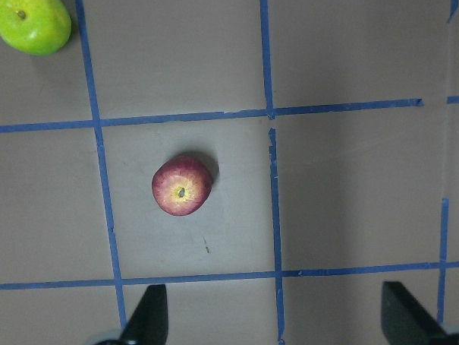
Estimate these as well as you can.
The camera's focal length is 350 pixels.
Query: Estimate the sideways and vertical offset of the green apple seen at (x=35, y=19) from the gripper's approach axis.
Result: left by 25.9cm; up by 19.6cm
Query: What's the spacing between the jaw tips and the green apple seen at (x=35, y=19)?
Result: roughly 42.2cm
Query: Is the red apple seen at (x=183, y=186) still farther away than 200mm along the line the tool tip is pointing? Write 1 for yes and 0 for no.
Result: 1
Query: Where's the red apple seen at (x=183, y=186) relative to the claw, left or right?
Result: left
